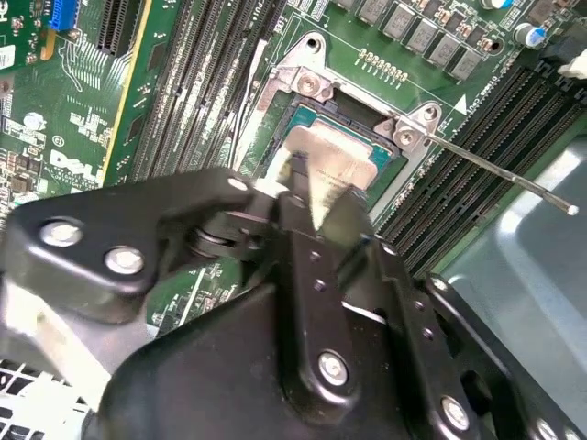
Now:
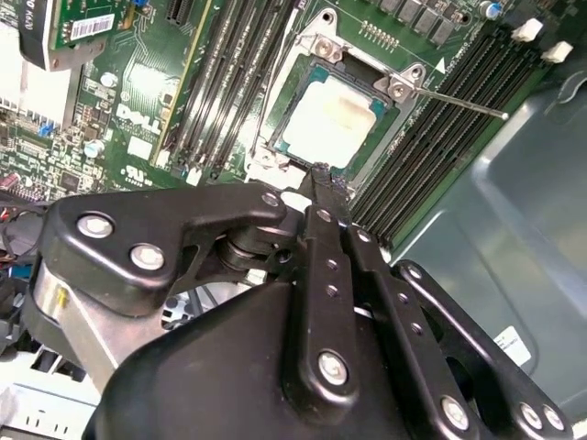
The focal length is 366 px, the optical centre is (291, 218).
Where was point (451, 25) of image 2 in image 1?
[477, 55]
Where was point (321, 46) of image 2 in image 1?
[305, 82]
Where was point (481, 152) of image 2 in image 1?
[508, 207]
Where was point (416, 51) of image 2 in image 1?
[430, 87]
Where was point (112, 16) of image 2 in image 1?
[11, 48]
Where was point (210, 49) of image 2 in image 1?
[160, 84]
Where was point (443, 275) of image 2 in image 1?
hidden
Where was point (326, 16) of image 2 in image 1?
[311, 43]
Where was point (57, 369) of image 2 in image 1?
out of view
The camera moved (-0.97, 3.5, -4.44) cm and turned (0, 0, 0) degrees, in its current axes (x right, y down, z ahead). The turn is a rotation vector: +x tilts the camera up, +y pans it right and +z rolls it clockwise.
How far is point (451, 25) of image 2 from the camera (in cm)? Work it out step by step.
Match in image 1: (477, 55)
Lens distortion: small
Corrected for the turn = (477, 55) rotated by (0, 0, 0) degrees = (477, 55)
Parallax in y = 55 - 25 = 30 px
Pixels from centre = 55 - 218 = -163 px
Depth = (focal length * move down - pixels from centre * move ahead) / parallax = (366 * 3.5 - (-163) * (-4.44)) / 30 = (1281 - 723.72) / 30 = 557.28 / 30 = 18.6 cm
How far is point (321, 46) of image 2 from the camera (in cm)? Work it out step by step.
Match in image 1: (305, 82)
Lens distortion: small
Corrected for the turn = (305, 82) rotated by (0, 0, 0) degrees = (305, 82)
Parallax in y = 82 - 46 = 36 px
Pixels from centre = 82 - 218 = -136 px
Depth = (focal length * move down - pixels from centre * move ahead) / parallax = (366 * 3.5 - (-136) * (-4.44)) / 36 = (1281 - 603.84) / 36 = 677.16 / 36 = 18.8 cm
